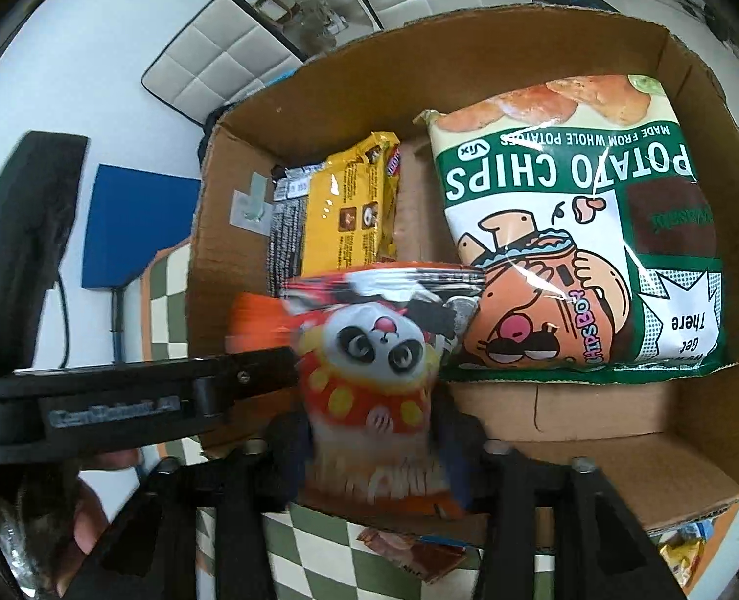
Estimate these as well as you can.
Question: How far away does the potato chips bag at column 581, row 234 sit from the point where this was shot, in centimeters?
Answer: Estimated at 9.6 cm.

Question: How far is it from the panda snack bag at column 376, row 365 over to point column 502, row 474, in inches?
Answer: 2.2 in

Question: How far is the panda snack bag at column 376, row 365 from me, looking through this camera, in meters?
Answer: Maybe 0.102 m.

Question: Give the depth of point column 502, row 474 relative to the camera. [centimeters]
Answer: Estimated at 6.3 cm.

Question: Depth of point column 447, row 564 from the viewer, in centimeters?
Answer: I'd say 17.9 cm.

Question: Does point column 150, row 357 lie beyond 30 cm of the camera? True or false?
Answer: true

